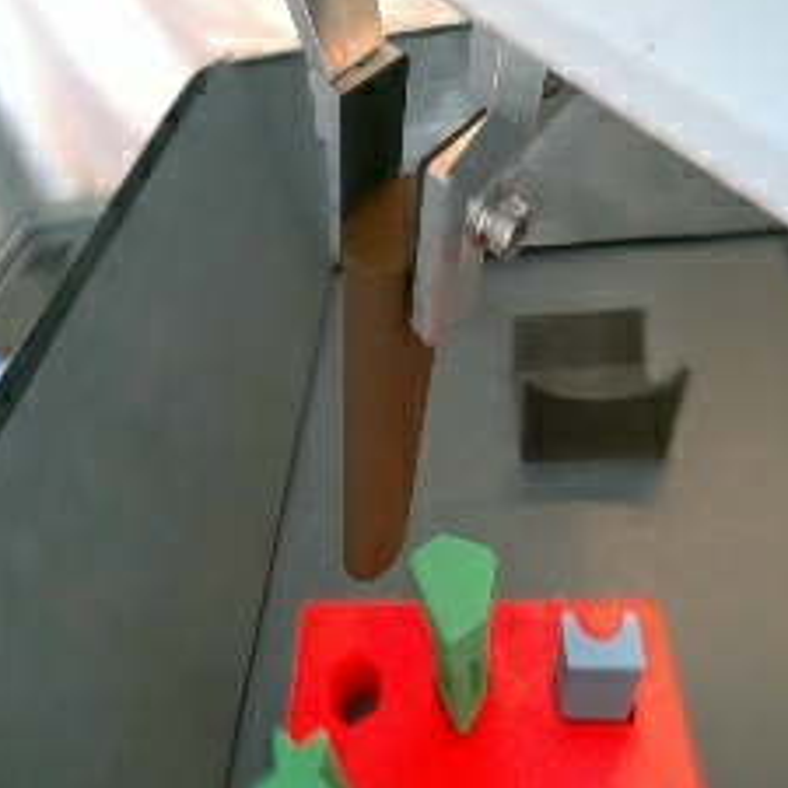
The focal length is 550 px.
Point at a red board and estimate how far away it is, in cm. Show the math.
Location: (404, 758)
Edges: (292, 710), (681, 710)
Span in the image = 681 − 292 = 389 px
Actual span ≈ 22.8 cm
Distance from the camera = focal length × actual span ÷ span in the image = 550 × 22.8 ÷ 389 = 32.2 cm
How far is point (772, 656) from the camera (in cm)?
36.0
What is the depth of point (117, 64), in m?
0.801
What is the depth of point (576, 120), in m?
0.612
